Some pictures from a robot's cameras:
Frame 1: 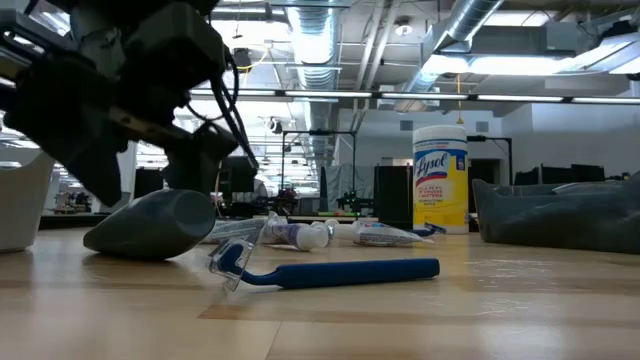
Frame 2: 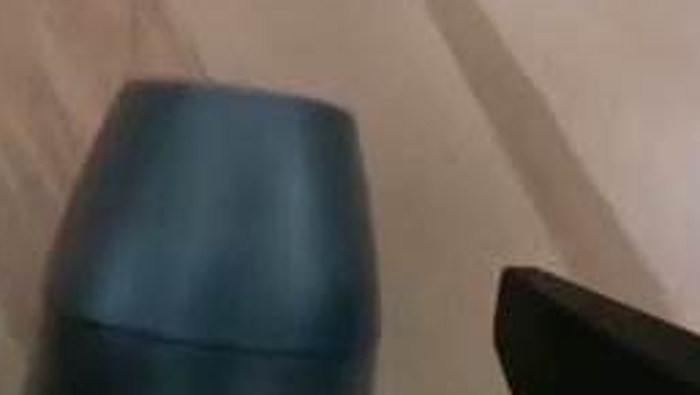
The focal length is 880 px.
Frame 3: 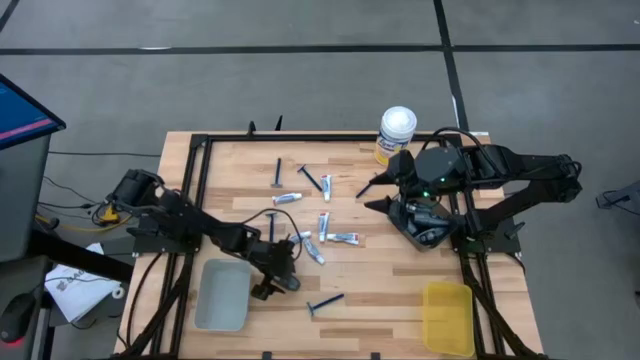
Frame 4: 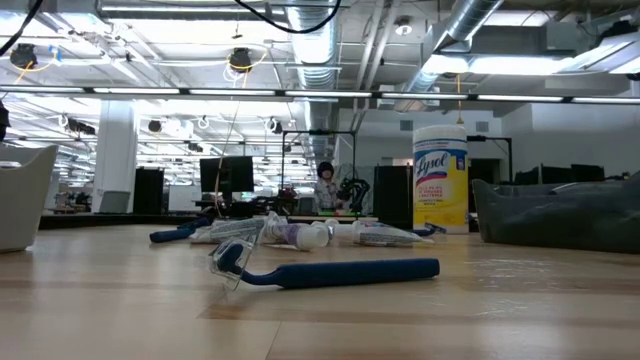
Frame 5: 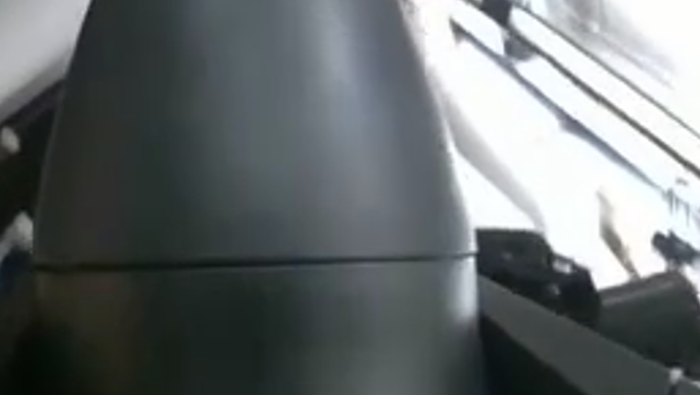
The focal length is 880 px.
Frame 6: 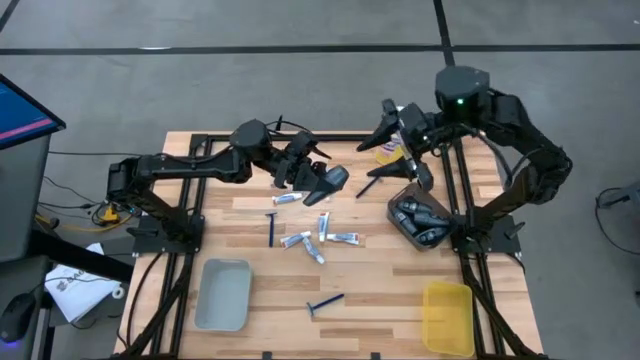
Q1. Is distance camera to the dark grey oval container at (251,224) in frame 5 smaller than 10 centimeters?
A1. yes

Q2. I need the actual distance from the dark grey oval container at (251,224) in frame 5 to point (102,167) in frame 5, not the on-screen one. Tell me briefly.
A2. 1.6 centimeters

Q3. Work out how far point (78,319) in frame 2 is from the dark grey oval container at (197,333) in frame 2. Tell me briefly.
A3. It's about 1.5 centimeters.

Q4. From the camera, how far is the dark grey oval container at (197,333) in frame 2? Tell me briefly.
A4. Approximately 9.9 centimeters.

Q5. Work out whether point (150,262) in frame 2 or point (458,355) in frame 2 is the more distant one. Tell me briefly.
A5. Looks like point (458,355) in frame 2.

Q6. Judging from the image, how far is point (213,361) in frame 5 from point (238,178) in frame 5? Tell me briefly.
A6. Around 1.7 centimeters.

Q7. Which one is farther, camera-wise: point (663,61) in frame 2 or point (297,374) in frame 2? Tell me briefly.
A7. I think point (663,61) in frame 2.

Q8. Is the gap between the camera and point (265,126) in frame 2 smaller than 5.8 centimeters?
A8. no

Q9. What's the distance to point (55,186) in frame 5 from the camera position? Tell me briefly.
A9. I'd estimate 8.7 centimeters.

